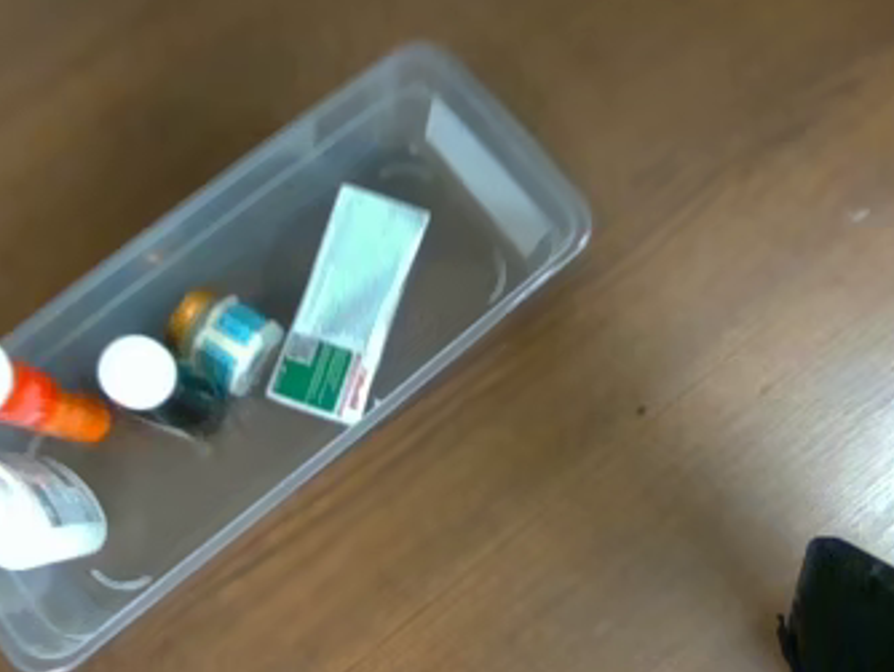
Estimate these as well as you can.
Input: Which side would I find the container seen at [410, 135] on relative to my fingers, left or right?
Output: right
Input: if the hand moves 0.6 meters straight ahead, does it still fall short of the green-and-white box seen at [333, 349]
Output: no
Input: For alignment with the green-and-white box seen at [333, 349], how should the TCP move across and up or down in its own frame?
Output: 0.025 meters to the left, 0.160 meters down
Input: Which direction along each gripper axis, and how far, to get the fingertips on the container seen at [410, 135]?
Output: 0.017 meters to the right, 0.070 meters down, 0.410 meters forward
